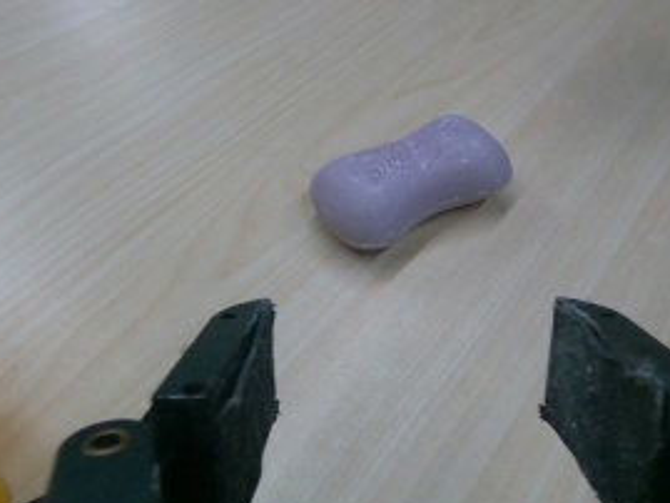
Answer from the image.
[request] Tell me the distance between the camera and the purple soap bar.
[reply] 0.229 m.
[request] I'm about to grab the purple soap bar. How wide is it?
[reply] 0.036 m.
